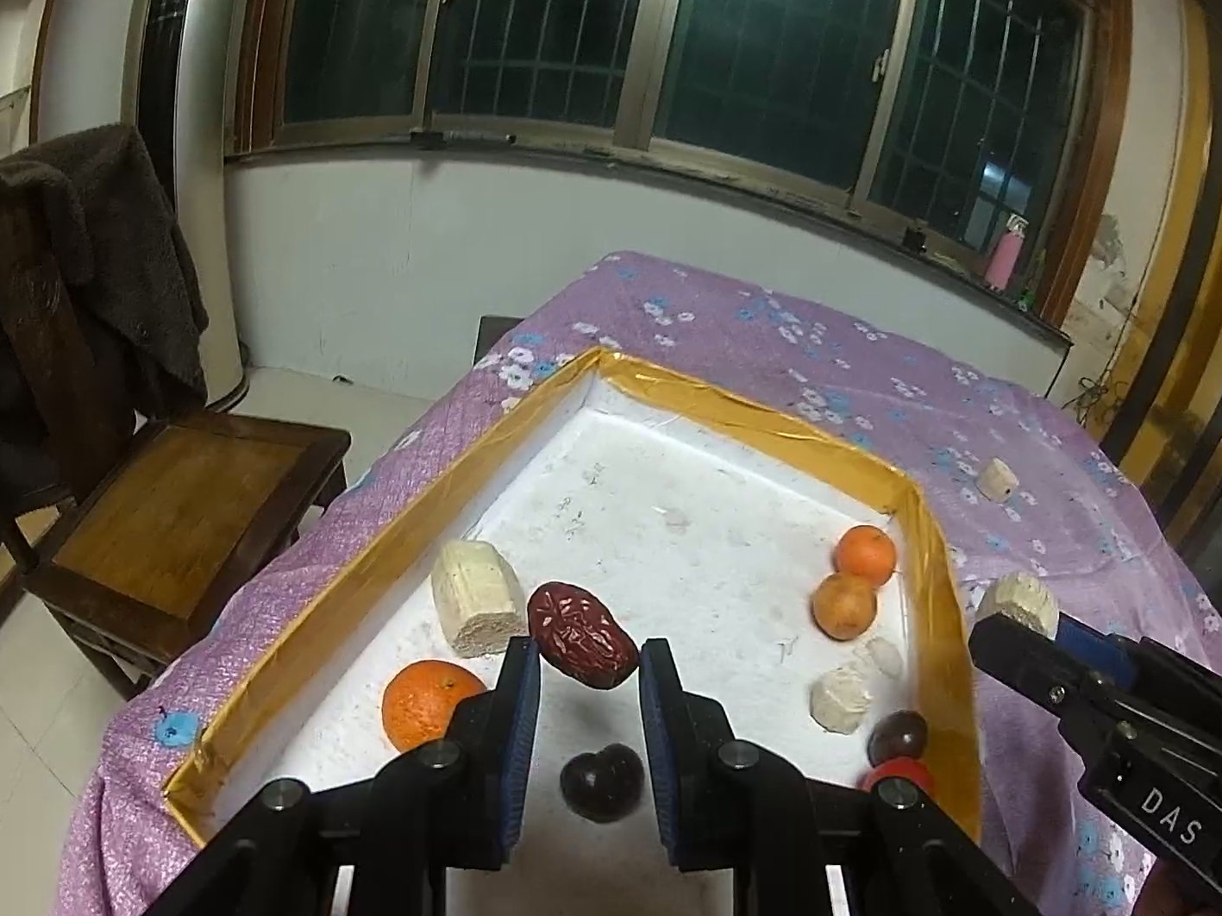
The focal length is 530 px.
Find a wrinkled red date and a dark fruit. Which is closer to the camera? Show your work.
Wrinkled red date: pixel (577, 634), depth ≈ 11.6 cm
Dark fruit: pixel (601, 786), depth ≈ 14.0 cm
Compare the depths: 11.6 < 14.0
Answer: wrinkled red date
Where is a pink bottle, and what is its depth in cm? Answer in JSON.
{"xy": [1008, 248], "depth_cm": 92.7}
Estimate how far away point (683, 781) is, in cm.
7.2
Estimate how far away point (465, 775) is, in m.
0.07
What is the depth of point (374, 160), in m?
1.16
